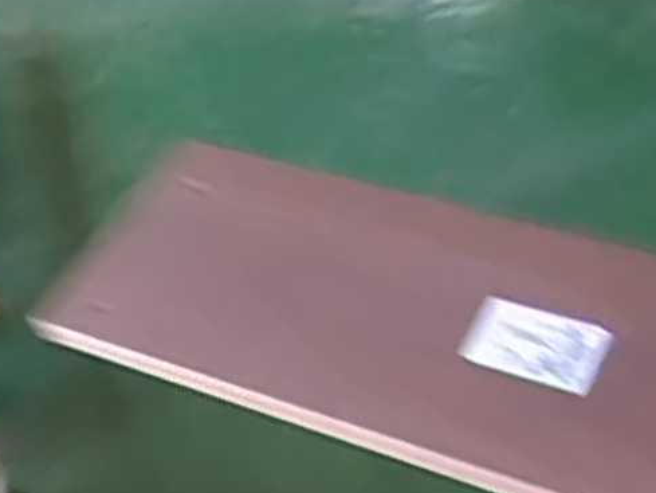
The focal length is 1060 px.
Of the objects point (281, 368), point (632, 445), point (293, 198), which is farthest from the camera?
point (293, 198)

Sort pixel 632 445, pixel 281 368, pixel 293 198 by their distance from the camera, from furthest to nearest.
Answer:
pixel 293 198
pixel 281 368
pixel 632 445

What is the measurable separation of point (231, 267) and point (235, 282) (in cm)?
1.1

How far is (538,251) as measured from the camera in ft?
1.79

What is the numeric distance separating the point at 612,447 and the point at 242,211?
0.24 m

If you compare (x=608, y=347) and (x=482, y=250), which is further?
(x=482, y=250)

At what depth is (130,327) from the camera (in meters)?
0.56

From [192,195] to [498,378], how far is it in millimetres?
215

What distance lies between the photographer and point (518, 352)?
1.689 ft

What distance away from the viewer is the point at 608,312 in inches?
20.34

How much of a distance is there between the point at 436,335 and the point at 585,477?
101 millimetres

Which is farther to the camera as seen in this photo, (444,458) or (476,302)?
(476,302)

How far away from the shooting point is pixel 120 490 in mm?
2248

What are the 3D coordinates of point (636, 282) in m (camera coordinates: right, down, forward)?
(0.156, 0.018, 0.527)

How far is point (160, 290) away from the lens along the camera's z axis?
0.58m

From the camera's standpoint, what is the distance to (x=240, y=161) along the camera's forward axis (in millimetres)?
631

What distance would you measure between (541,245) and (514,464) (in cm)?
13.1

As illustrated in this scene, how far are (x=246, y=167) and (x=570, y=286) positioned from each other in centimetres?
20.4

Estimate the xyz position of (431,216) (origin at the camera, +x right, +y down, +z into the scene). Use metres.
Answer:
(0.056, -0.015, 0.570)

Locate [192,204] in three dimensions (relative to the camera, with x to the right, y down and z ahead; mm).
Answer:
(-76, -23, 612)

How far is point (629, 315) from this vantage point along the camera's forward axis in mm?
511

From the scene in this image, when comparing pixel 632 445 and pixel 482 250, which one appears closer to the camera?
pixel 632 445

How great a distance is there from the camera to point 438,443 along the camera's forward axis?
18.98 inches
